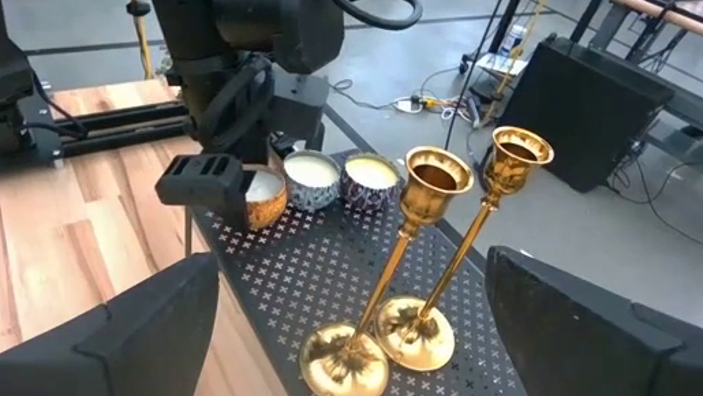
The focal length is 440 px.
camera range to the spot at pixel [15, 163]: 55.1 cm
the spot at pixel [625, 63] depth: 222.1 cm
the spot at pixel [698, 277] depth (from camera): 208.3 cm
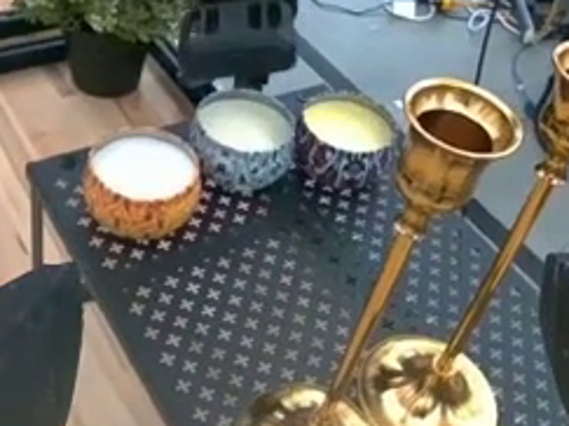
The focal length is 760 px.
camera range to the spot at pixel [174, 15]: 60.1 cm
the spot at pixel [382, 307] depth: 26.6 cm
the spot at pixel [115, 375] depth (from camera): 50.4 cm
